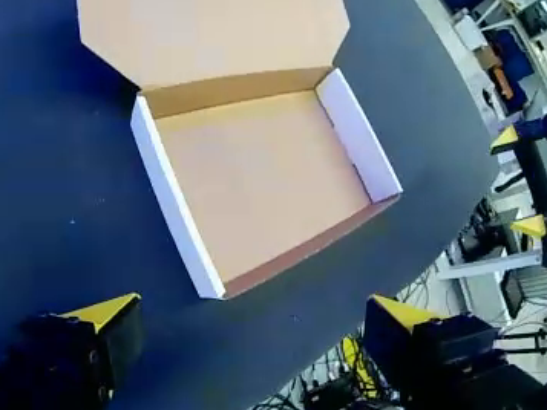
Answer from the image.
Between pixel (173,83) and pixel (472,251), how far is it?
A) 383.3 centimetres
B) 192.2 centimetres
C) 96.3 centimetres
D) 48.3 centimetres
B
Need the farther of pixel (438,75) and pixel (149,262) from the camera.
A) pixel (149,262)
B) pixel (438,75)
B
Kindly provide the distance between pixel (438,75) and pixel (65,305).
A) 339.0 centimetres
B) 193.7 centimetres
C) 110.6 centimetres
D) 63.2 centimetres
D
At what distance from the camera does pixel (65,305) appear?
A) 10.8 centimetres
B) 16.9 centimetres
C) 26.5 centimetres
B
